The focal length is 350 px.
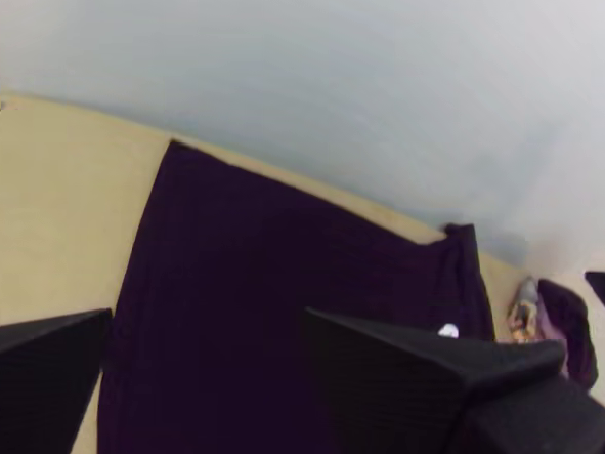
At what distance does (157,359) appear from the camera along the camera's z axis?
29.6cm

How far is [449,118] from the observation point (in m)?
0.45

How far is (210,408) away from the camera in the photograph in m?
0.30

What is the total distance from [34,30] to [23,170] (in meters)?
0.17

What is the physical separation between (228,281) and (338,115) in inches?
9.90

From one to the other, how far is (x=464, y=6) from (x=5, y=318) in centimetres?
57.3

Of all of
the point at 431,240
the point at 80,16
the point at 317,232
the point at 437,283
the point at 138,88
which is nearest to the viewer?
the point at 80,16

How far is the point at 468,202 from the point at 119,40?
61.4cm

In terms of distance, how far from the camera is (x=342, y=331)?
9.1 cm

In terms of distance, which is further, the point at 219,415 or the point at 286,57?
the point at 286,57

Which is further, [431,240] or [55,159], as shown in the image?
[431,240]

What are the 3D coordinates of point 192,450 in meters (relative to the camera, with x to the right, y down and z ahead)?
(-0.089, 0.211, 0.273)

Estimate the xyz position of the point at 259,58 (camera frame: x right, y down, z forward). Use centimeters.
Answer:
(-4.0, -18.9, 36.6)

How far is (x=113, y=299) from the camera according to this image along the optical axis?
0.987ft

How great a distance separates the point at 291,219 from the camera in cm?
44.8

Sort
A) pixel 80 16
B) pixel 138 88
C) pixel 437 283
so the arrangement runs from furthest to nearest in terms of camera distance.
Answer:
pixel 437 283
pixel 138 88
pixel 80 16

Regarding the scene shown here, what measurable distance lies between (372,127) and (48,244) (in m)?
0.42

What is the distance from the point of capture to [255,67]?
37.6 cm

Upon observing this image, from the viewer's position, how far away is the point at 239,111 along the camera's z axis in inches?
16.87

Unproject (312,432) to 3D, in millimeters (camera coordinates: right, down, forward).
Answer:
(24, 220, 338)

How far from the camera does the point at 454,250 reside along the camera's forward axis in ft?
1.83

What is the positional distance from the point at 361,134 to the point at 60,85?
0.41 m
